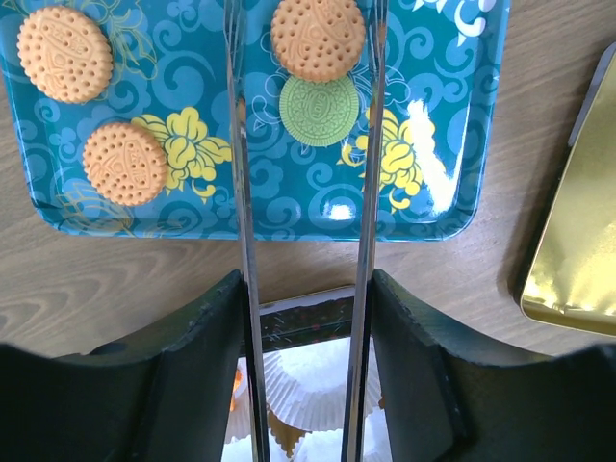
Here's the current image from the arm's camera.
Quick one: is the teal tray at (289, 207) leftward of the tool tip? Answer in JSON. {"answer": true}
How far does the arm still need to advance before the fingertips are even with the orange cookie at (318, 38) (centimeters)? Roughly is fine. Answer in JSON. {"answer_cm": 11}
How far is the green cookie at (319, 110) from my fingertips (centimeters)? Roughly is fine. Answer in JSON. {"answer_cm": 10}
